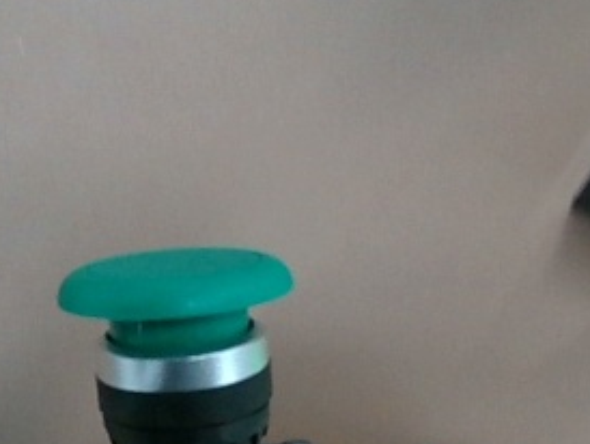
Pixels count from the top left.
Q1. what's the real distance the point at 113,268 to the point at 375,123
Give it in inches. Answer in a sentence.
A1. The segment joining the point at 113,268 and the point at 375,123 has a length of 9 inches.

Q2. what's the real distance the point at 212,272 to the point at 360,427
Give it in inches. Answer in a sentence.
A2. The segment joining the point at 212,272 and the point at 360,427 has a length of 11 inches.

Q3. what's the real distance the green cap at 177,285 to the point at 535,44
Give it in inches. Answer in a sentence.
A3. The segment joining the green cap at 177,285 and the point at 535,44 has a length of 11 inches.

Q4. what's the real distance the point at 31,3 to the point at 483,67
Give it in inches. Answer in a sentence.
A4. The segment joining the point at 31,3 and the point at 483,67 has a length of 7 inches.

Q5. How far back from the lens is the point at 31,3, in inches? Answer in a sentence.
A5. The point at 31,3 is at a depth of 13 inches.

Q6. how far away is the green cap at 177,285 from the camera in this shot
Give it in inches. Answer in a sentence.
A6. The camera's distance to the green cap at 177,285 comes out to 5 inches.

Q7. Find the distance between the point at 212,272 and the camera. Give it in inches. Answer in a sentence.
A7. The depth of the point at 212,272 is 5 inches.

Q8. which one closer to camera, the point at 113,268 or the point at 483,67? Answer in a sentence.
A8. Comparing how far the point at 113,268 and the point at 483,67 are from the camera, the nearer is the point at 113,268.

